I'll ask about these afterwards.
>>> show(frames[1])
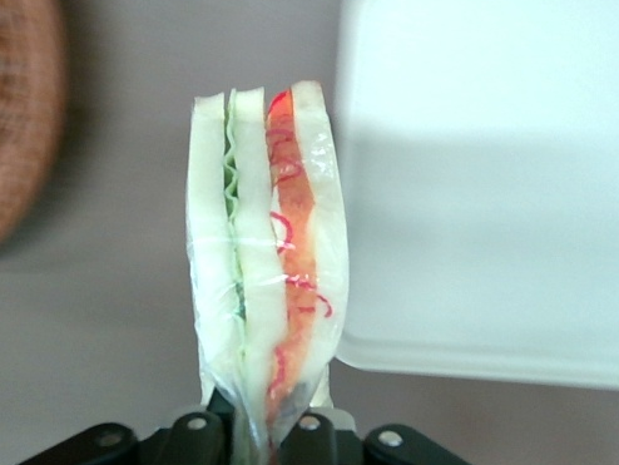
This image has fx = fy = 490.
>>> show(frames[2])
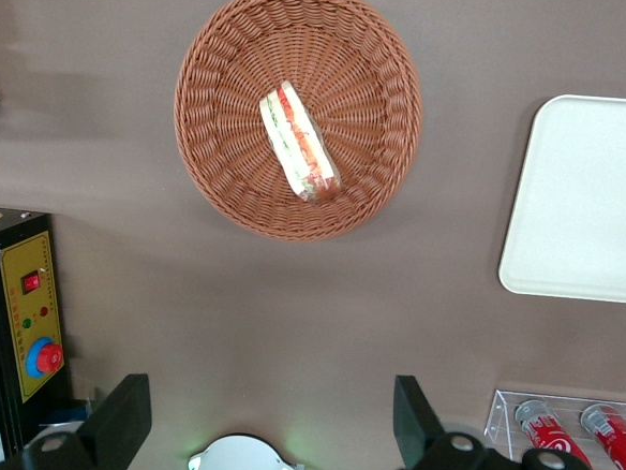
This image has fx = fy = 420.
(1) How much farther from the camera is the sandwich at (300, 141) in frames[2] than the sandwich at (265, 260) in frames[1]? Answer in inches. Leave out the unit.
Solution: 13.2
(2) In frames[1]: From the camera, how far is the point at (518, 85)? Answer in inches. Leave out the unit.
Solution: 11.3
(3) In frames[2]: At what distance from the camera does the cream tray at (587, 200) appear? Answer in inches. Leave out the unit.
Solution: 21.8
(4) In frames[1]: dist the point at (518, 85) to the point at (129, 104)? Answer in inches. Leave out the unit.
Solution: 9.2
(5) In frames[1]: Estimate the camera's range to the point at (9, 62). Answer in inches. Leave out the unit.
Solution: 10.9
